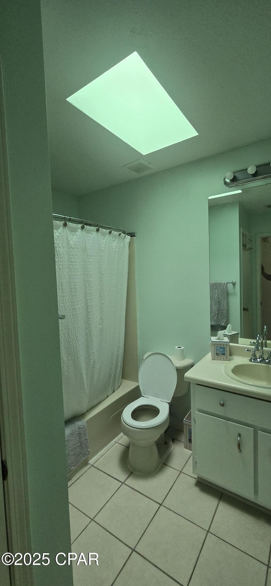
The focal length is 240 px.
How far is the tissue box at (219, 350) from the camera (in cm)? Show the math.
Edge pixels: (224, 337), (224, 360)
Physical span ≈ 18.4 cm
Span in pixels = 360 - 337 = 23 px
Depth = focal length · physical span / span in pixels = 240 · 18.4 / 23 = 192.0 cm
